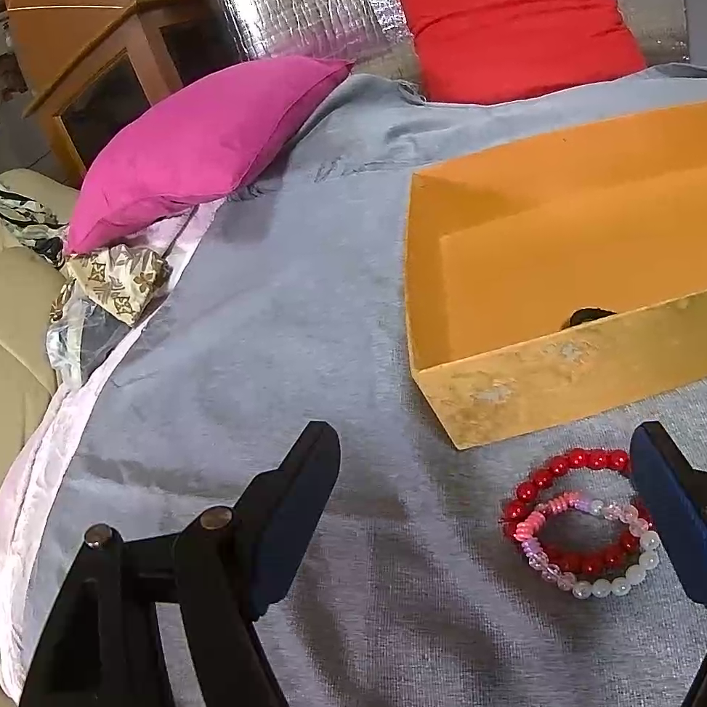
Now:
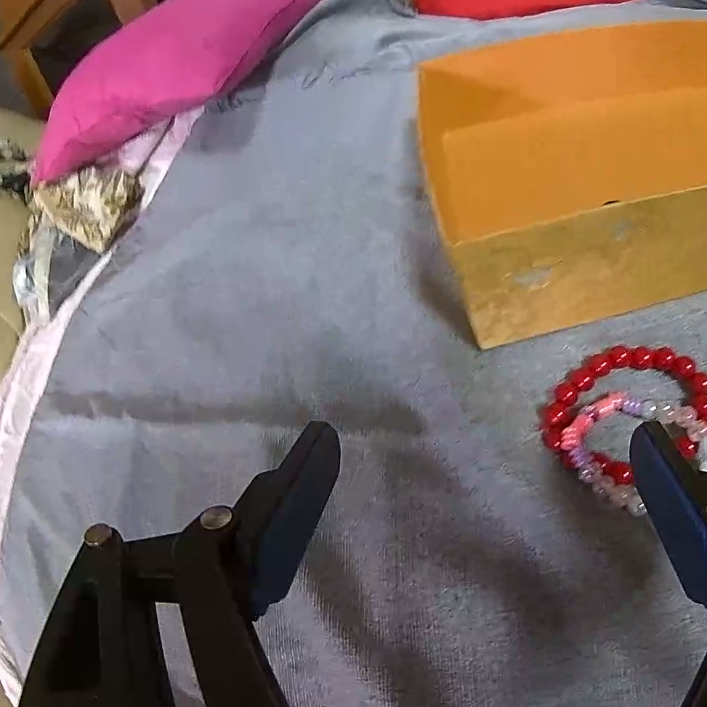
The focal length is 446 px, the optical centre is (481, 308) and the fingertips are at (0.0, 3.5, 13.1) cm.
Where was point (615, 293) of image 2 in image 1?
[576, 401]
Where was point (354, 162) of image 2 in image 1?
[361, 261]
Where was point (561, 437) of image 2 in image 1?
[516, 530]
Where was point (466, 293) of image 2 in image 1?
[436, 408]
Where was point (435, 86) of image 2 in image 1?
[431, 194]
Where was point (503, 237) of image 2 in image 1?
[462, 364]
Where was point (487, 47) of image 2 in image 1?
[480, 151]
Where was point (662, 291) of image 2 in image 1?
[623, 396]
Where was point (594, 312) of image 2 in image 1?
[559, 417]
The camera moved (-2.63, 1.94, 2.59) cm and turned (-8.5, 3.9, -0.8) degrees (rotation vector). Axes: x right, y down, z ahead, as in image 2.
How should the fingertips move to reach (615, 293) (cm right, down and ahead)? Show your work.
Same point in image 1: (576, 401)
Lens distortion: small
Without the rotation = (576, 401) rotated by (8.5, -3.9, 0.8) degrees = (542, 334)
Shift in x = 542 - 615 = -73 px
Pixels from centre = 542 - 481 = 61 px
Depth = (focal length * move right - pixels from centre * move ahead) / shift = (446 * (-2.63) - 61 * 2.59) / (-73) = (-1172.98 - 157.99) / (-73) = -1330.97 / (-73) = 18.2 cm
Right of the camera: about 5.7 cm
Down from the camera: about -0.7 cm
From the fingertips = (right, down, depth) - fingertips = (5.7, -0.7, 18.2) - (0.0, 3.5, 13.1) = (5.7, -4.2, 5.1) cm
If I closed now, would that point be between the fingertips? no
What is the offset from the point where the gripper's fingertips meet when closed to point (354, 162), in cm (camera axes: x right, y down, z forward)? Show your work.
Same point in image 1: (361, 261)
Lens distortion: too large to triangulate
Estimated depth: about 32.3 cm
Right of the camera: about -9.8 cm
Down from the camera: about -11.4 cm
From the fingertips = (right, down, depth) - fingertips = (-9.8, -11.4, 32.3) - (0.0, 3.5, 13.1) = (-9.8, -14.9, 19.2) cm
If I closed now, would that point be between the fingertips? no
